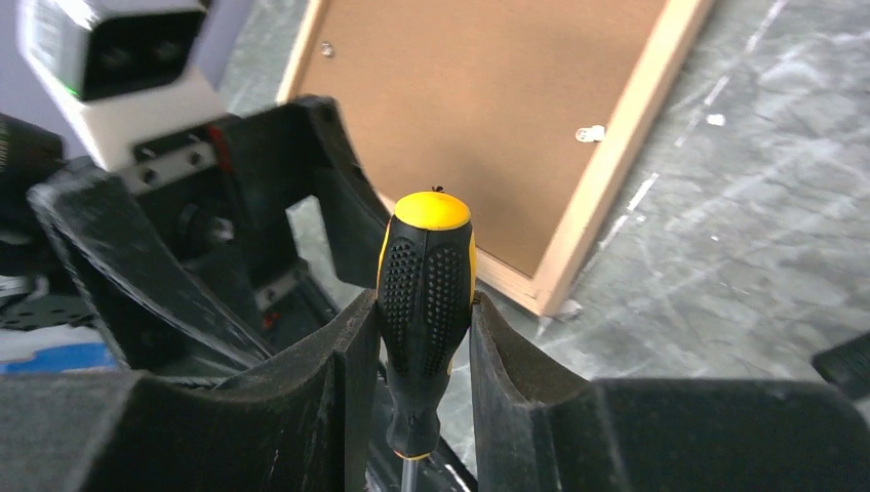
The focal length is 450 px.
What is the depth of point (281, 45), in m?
0.475
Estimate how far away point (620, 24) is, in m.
0.258
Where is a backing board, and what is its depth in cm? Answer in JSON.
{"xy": [482, 92], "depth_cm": 30.9}
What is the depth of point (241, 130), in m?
0.188
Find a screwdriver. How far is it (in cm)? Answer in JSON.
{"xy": [426, 287], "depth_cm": 12.3}
